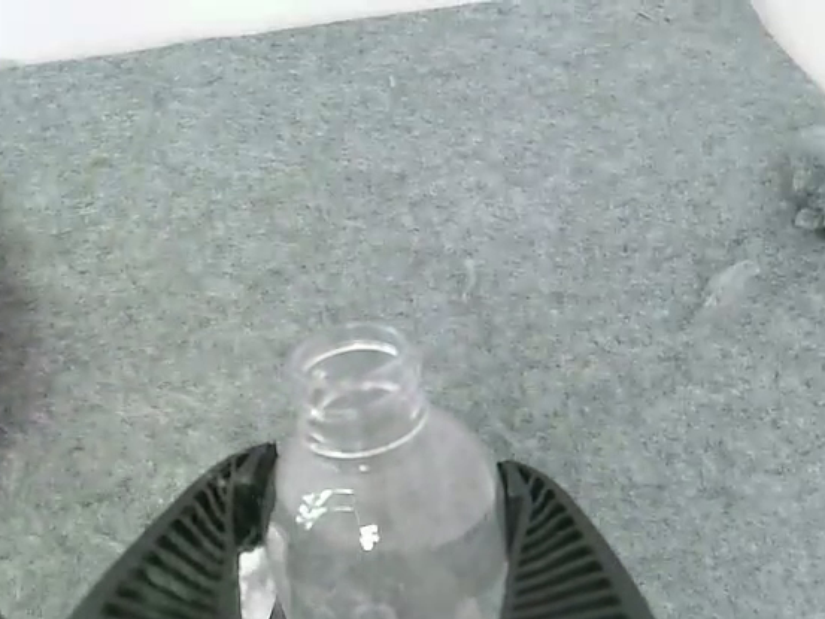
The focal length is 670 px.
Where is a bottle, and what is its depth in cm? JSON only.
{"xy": [388, 543], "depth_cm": 12.2}
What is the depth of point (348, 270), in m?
0.37
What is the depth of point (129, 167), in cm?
40.5
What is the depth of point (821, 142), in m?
0.43
